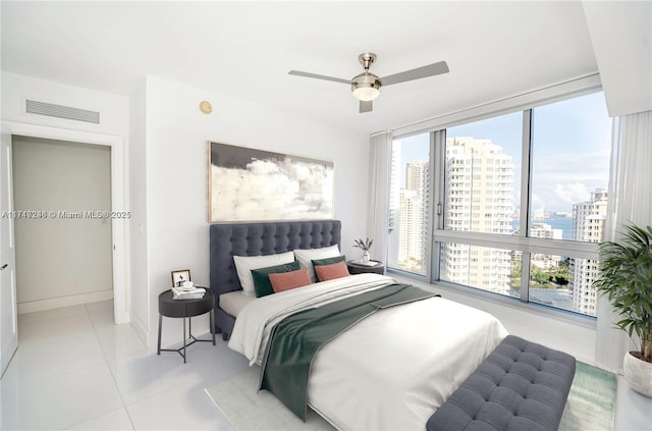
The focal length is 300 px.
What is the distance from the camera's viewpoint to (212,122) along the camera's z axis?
323 centimetres

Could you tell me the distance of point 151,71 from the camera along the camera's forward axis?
8.99 ft

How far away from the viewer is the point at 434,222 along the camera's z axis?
13.7 feet

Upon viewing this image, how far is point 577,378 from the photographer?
2.54m

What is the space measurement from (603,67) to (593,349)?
2.51 metres

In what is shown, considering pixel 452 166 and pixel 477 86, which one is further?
pixel 452 166

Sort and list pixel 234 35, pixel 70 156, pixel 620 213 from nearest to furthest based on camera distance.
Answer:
pixel 234 35
pixel 620 213
pixel 70 156

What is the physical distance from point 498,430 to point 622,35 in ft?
7.60

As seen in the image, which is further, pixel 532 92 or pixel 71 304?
pixel 71 304

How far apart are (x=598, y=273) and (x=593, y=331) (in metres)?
0.59

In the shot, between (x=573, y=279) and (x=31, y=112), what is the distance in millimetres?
5616

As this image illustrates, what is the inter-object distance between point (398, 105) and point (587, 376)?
319cm

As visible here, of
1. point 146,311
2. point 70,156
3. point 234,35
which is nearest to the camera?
point 234,35

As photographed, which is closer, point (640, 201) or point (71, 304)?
point (640, 201)

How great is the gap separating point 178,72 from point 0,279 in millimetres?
2283

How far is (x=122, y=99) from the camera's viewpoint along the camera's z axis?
332cm

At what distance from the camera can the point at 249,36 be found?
2.17 m

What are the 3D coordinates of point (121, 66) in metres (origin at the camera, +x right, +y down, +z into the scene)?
(-1.80, -1.31, 2.62)

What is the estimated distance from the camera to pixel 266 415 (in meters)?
2.05

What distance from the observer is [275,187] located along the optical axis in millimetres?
3748

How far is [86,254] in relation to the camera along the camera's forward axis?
4.11 metres

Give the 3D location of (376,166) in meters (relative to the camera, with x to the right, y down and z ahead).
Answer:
(0.81, -0.79, 4.80)

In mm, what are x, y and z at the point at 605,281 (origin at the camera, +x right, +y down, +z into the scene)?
(2258, 535, 2410)
